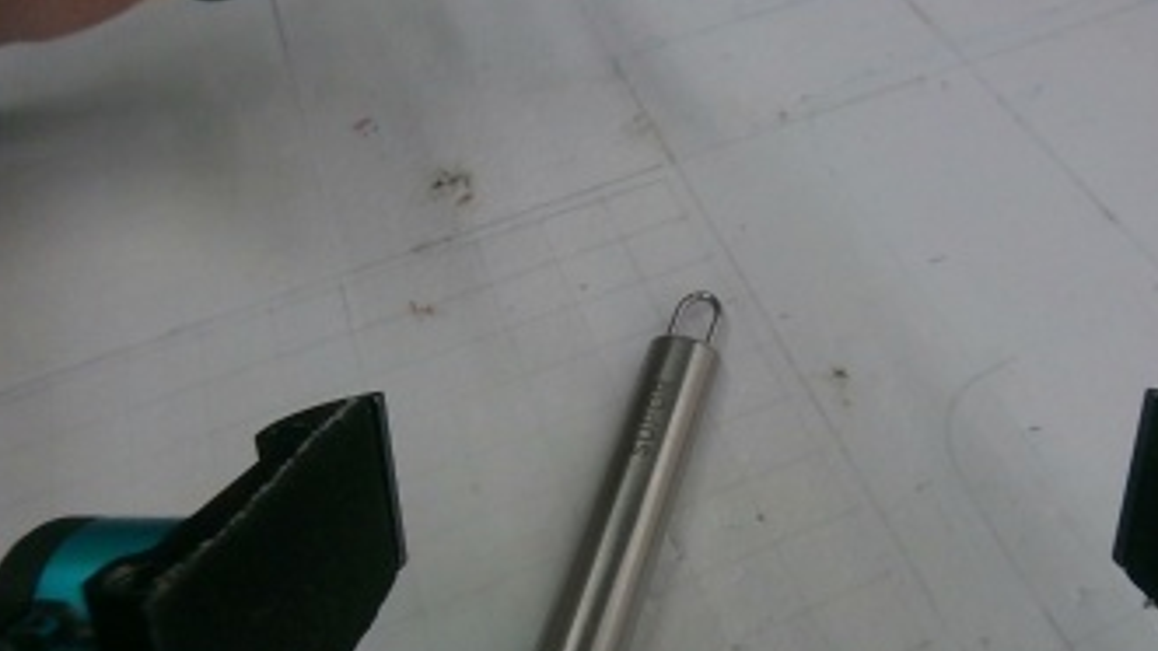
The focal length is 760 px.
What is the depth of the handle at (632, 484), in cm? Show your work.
Physical size: about 1.8 cm
Edge pixels: (609, 476), (671, 499)
Size in the image = sqrt((671 - 609)^2 + (499 - 476)^2) = 66 px
Depth = focal length * physical size / size in the image = 760 * 1.8 / 66 = 20.7 cm
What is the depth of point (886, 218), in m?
0.264
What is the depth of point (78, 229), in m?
0.278
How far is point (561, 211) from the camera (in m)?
0.272
